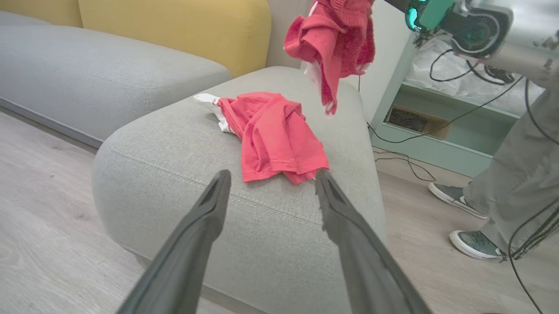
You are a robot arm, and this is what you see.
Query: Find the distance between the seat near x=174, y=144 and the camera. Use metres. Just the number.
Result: 0.385
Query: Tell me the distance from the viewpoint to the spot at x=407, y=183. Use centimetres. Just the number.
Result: 110.5
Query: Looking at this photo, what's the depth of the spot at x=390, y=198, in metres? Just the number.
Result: 0.973
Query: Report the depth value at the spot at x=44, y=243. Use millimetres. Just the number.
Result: 507
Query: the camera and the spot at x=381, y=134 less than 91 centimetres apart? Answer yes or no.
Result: no
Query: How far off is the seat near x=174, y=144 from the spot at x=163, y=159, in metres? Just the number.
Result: 0.038
